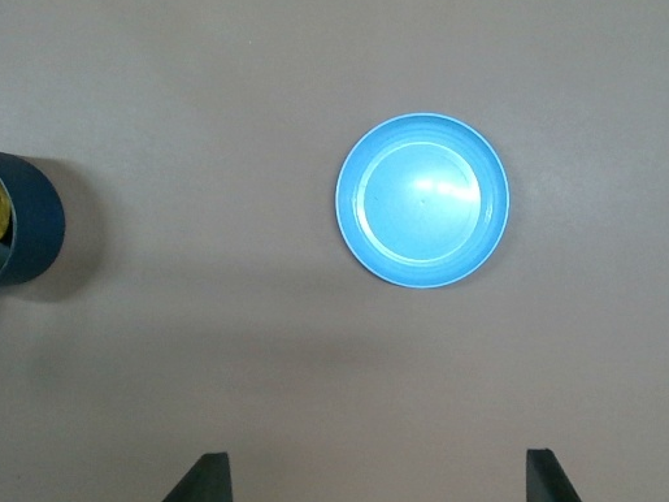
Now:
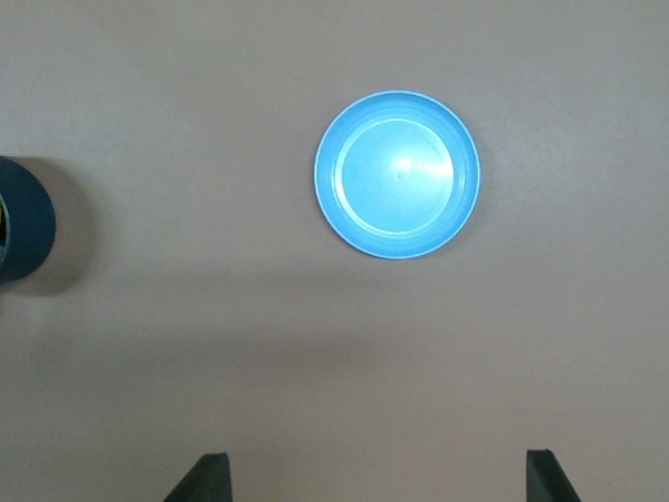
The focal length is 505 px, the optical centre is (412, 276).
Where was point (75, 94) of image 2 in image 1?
[96, 96]
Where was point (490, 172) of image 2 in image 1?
[519, 203]
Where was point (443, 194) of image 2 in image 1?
[469, 222]
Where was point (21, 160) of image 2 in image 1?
[34, 160]
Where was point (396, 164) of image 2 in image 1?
[422, 189]
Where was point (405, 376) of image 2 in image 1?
[416, 409]
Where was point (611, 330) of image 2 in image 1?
[635, 376]
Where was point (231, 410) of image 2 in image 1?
[232, 432]
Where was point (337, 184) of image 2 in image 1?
[359, 206]
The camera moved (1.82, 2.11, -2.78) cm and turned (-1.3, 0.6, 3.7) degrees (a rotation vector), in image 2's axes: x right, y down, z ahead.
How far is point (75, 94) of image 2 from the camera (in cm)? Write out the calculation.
Same point in image 1: (96, 96)
Lens distortion: small
With the camera's turn undone = (96, 96) rotated by (1.3, -0.6, -3.7) degrees = (75, 103)
Shift in y = 103 - 94 = 9 px, too small to triangulate
Depth by eye ≈ 60.8 cm
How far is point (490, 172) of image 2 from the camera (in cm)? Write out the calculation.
Same point in image 1: (519, 203)
Lens distortion: small
With the camera's turn undone = (519, 203) rotated by (1.3, -0.6, -3.7) degrees = (509, 185)
Shift in x = 509 - 490 = 19 px
Pixels from centre = 509 - 412 = 97 px
Depth = (focal length · move right - pixels from centre · move ahead) / shift = (505 · 1.82 - 97 · (-2.78)) / 19 = (919.1 - (-269.66)) / 19 = 1188.76 / 19 = 62.6 cm
